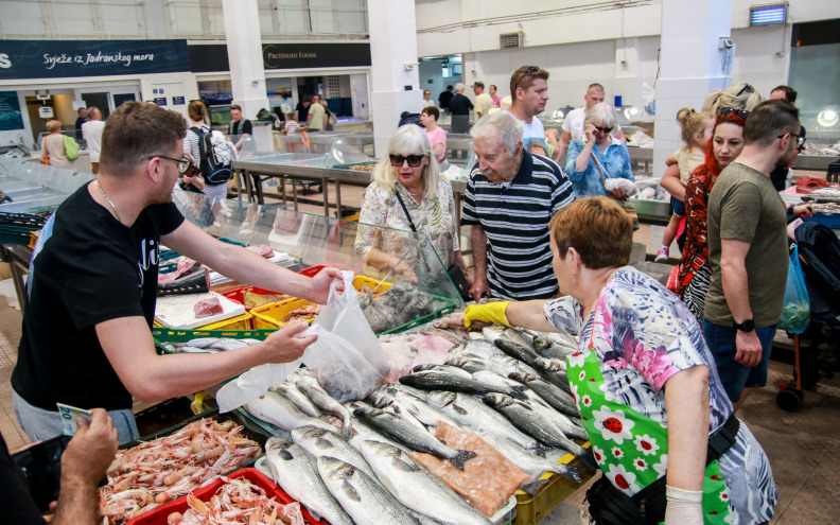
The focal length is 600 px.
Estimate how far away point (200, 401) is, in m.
2.535
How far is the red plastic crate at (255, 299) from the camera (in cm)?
350.8
